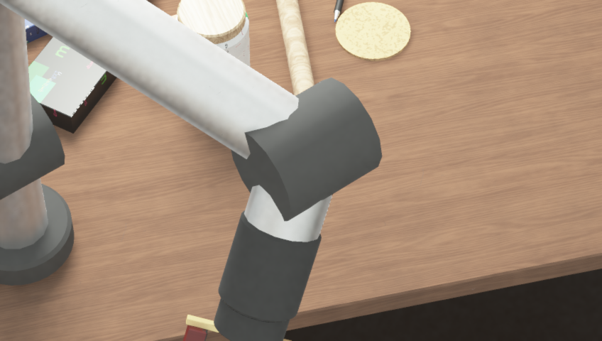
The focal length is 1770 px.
The range from the camera to the coaster at x=373, y=31 is 6.7 ft.
The straight-line distance between the box at x=67, y=84 and the surface at x=470, y=182 is 1.5 ft.
The surface at x=593, y=264 and the coaster at x=373, y=31 sit about 1.3 ft from each other.
By my estimate, the box at x=67, y=84 is 6.4 ft from the camera.
Taking depth into account, the surface at x=260, y=285 and the surface at x=74, y=47 are 0.8 ft apart.
Between the surface at x=214, y=294 and the surface at x=211, y=11, the distance is 1.0 ft.
